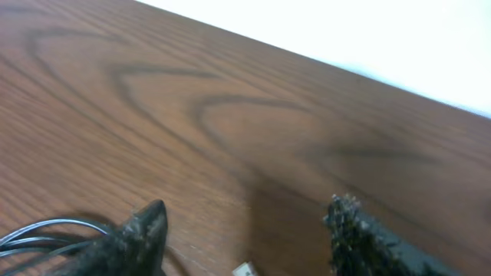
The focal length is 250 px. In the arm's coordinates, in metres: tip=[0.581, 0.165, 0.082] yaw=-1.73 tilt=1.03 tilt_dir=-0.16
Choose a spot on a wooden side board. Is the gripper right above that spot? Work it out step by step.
Wooden side board: pixel (159, 108)
Spot straight below the gripper: (241, 259)
Offset right in the image: about -0.073 m
Offset up in the image: about 0.117 m
Image right, in the arm's axes = (cos(yaw), sin(yaw)) = (cos(-1.73), sin(-1.73)) = (-0.159, -0.987)
Image up, in the arm's axes = (-sin(yaw), cos(yaw)) = (0.987, -0.159)
Move = offset right * image right + offset up * image up = -0.073 * (-0.159, -0.987) + 0.117 * (0.987, -0.159) = (0.127, 0.053) m
Target = tip + move = (0.581, 0.165) + (0.127, 0.053) = (0.708, 0.218) m
Distance to move = sqrt(0.127^2 + 0.053^2) = 0.138 m
Lined up (within 0.02 m)? 0.138 >= 0.02, so no
